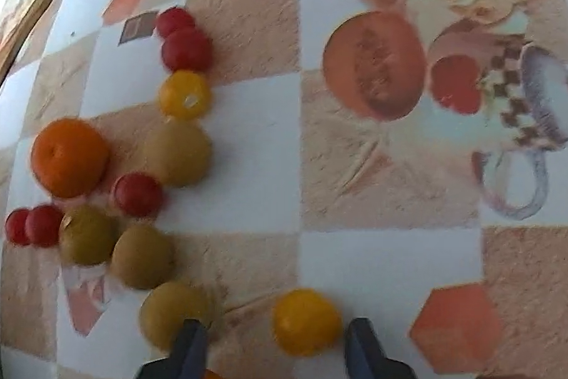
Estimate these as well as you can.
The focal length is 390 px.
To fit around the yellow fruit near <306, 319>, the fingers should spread 2.1 centimeters.
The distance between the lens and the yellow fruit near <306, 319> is 11.6 centimeters.
